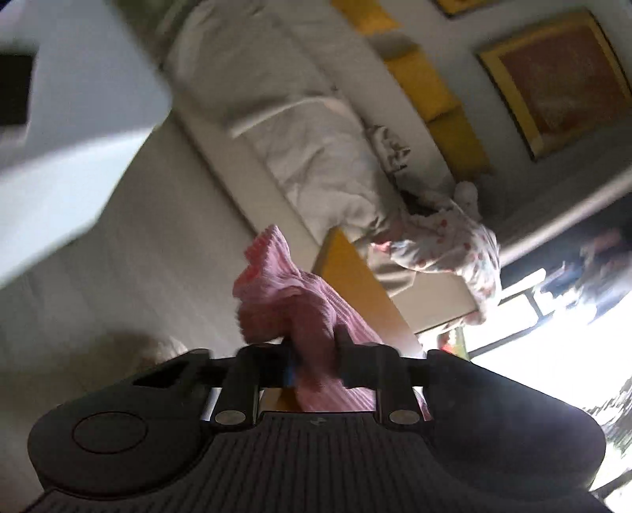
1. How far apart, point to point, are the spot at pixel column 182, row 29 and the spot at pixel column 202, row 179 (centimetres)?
Somewhere around 54.0 centimetres.
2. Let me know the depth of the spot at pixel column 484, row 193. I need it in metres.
Close to 1.282 metres.
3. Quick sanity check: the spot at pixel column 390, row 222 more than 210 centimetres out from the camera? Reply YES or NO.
NO.
